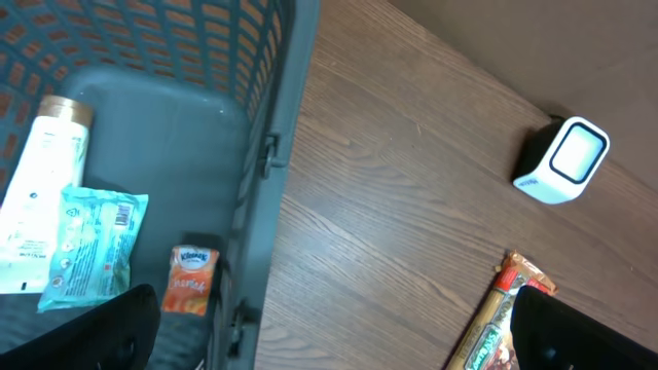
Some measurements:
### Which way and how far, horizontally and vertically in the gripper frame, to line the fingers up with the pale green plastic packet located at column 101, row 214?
Shift 0.254 meters to the left and 0.118 meters down.

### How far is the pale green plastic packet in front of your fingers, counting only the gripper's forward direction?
The pale green plastic packet is 0.244 meters ahead.

